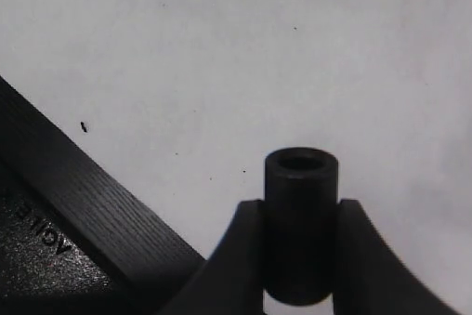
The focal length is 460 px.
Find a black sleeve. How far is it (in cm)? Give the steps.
Location: (300, 216)
Edges: (301, 147), (301, 306)
Span in the image = 306 − 147 = 159 px
Actual span ≈ 3.8 cm
Distance from the camera = focal length × actual span ÷ span in the image = 460 × 3.8 ÷ 159 = 11.0 cm
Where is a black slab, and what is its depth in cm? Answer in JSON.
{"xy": [78, 216], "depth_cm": 31.9}
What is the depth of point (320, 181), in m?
0.101
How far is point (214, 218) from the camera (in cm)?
31.5
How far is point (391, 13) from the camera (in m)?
0.321
